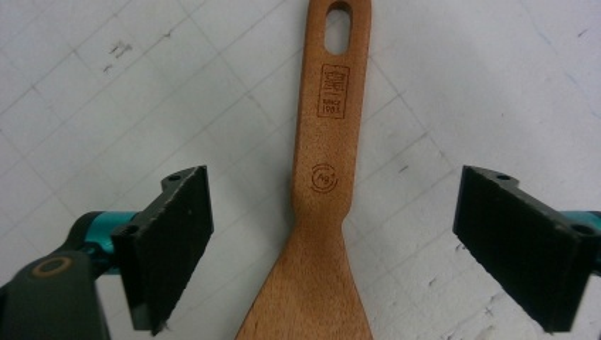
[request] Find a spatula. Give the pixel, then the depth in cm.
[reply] <329, 176>, 12 cm
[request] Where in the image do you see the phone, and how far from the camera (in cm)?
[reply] Not found
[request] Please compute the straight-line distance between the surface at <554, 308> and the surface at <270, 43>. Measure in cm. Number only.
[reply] 11
